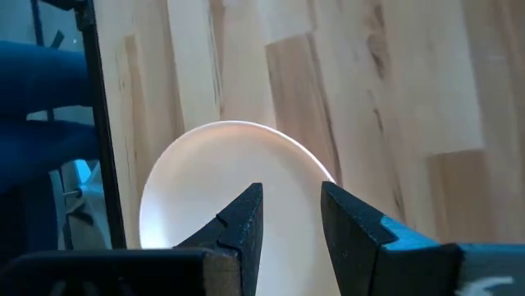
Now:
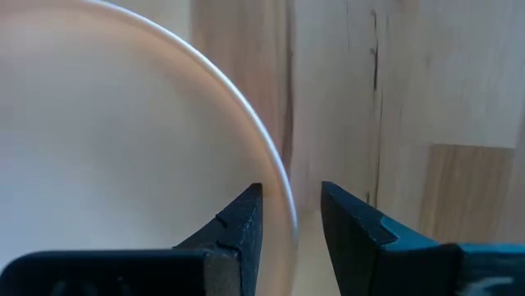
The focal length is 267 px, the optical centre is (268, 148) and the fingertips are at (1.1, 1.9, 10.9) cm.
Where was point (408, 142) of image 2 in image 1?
[411, 156]
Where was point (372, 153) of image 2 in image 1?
[391, 170]
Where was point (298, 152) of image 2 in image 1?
[346, 178]
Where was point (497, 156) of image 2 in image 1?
[474, 157]
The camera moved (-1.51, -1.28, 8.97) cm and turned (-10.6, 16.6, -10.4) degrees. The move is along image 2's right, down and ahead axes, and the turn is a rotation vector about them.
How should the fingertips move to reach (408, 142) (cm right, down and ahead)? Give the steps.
Same point in image 1: (411, 156)
Lens distortion: small
With the camera's turn undone = (411, 156) rotated by (10.6, -16.6, 10.4) degrees = (324, 125)
Parallax in x = 324 - 408 = -84 px
Pixels from centre = 324 - 268 = 56 px
Depth = (focal length * move right - pixels from centre * move ahead) / parallax = (267 * (-1.51) - 56 * 8.97) / (-84) = (-403.17 - 502.32) / (-84) = -905.49 / (-84) = 10.8 cm
Right of the camera = (x - centre x) * depth / focal length = (408 - 268) * 10.8 / 267 = 5.7 cm
Down from the camera = (y - centre y) * depth / focal length = (142 - 148) * 10.8 / 267 = -0.2 cm
From the fingertips = (right, down, depth) - fingertips = (5.7, -0.2, 10.8) - (1.1, 1.9, 10.9) = (4.6, -2.1, -0.1) cm
Would the fingertips close on that exact spot? no
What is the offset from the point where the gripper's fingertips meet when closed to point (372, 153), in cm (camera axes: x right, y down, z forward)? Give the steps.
Same point in image 1: (391, 170)
Lens distortion: small
With the camera's turn undone = (391, 170) rotated by (10.6, -16.6, 10.4) degrees = (305, 134)
Parallax in x = 305 - 372 = -67 px
Pixels from centre = 305 - 268 = 37 px
Depth = (focal length * move right - pixels from centre * move ahead) / parallax = (267 * (-1.51) - 37 * 8.97) / (-67) = (-403.17 - 331.89) / (-67) = -735.06 / (-67) = 11.0 cm
Right of the camera = (x - centre x) * depth / focal length = (372 - 268) * 11.0 / 267 = 4.3 cm
Down from the camera = (y - centre y) * depth / focal length = (153 - 148) * 11.0 / 267 = 0.2 cm
From the fingertips = (right, down, depth) - fingertips = (4.3, 0.2, 11.0) - (1.1, 1.9, 10.9) = (3.2, -1.7, 0.1) cm
Would the fingertips close on that exact spot? maybe
